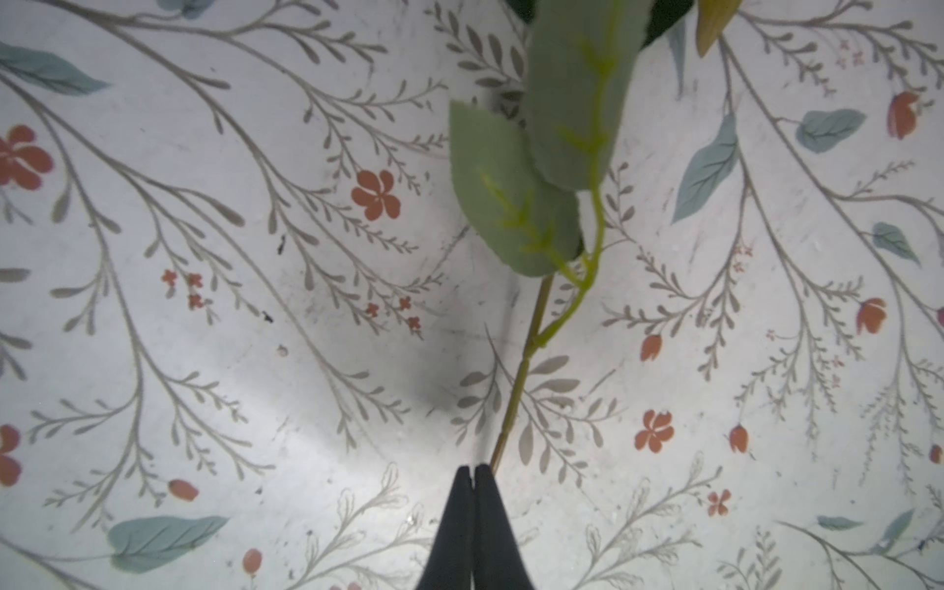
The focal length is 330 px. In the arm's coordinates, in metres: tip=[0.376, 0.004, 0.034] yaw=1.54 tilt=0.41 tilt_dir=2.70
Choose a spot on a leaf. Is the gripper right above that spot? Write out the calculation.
Leaf: pixel (149, 542)
Going straight down, the gripper lands at: (459, 447)
Gap right in the picture ~ -0.096 m
Gap up in the picture ~ -0.021 m
Picture right, in the arm's axes = (cos(yaw), sin(yaw)) = (cos(1.54), sin(1.54)) = (0.031, 1.000)
Picture up, in the arm's axes = (-sin(yaw), cos(yaw)) = (-1.000, 0.031)
Move = gap right * picture right + gap up * picture up = -0.096 * (0.031, 1.000) + (-0.021) * (-1.000, 0.031) = (0.018, -0.097) m
New position = tip + move = (0.376, 0.004) + (0.018, -0.097) = (0.394, -0.093) m
Length of the move = sqrt(0.018**2 + (-0.097)**2) = 0.099 m
Lined up (within 0.02 m)? 0.099 >= 0.02, so no
